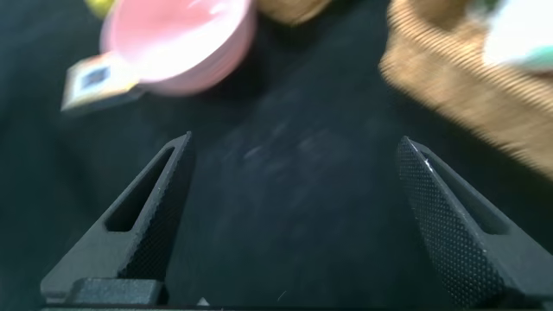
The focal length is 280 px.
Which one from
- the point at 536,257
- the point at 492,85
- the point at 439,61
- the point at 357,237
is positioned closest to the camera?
the point at 536,257

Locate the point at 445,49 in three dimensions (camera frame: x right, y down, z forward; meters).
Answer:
(0.117, -0.074, 0.190)

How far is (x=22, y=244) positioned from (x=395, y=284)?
0.387m

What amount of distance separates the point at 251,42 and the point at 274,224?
0.204 meters

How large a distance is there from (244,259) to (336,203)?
0.309 ft

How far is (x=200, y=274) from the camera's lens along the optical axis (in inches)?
9.90

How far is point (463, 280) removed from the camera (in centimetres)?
8.2

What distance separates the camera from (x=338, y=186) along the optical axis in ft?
0.804

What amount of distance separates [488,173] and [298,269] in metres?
0.170

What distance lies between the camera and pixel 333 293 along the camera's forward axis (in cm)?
21.9

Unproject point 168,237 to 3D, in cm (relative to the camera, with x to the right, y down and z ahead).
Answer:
(-3.5, 2.6, 9.4)

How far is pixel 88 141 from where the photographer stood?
33.4 centimetres

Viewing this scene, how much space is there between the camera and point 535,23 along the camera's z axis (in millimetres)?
207

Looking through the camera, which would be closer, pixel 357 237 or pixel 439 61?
pixel 439 61

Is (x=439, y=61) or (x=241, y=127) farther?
(x=241, y=127)

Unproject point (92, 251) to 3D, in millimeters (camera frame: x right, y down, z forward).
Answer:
(-47, 24, 72)

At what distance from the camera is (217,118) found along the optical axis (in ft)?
0.980

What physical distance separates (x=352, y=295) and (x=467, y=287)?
15.2cm

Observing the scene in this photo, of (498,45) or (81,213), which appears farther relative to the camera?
(81,213)

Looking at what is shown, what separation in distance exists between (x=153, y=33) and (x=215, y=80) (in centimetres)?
12.1

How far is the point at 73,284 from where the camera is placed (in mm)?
64

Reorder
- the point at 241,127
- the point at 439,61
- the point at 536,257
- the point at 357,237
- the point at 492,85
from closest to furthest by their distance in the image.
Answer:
the point at 536,257, the point at 492,85, the point at 439,61, the point at 357,237, the point at 241,127

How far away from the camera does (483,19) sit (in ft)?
0.793
